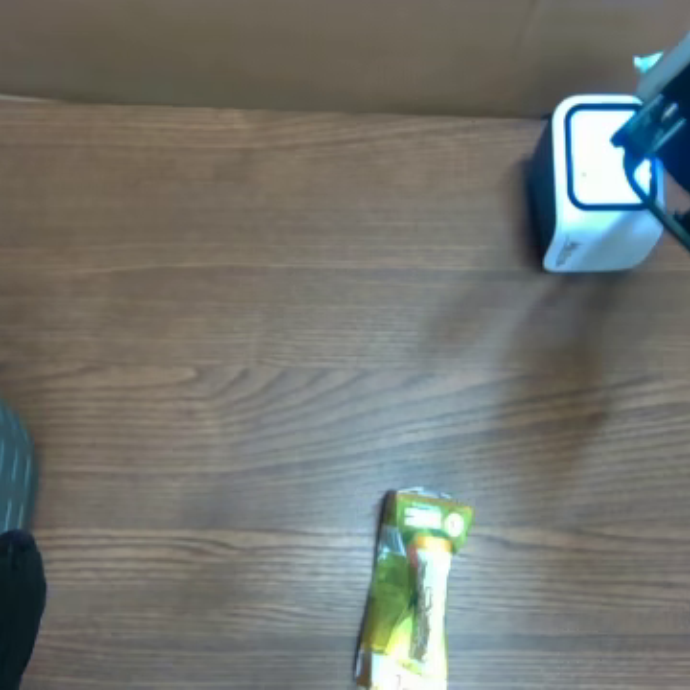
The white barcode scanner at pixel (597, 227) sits 48.2cm from the camera.
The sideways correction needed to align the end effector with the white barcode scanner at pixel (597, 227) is 18.3cm to the right.
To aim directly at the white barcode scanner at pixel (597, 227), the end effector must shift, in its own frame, down.
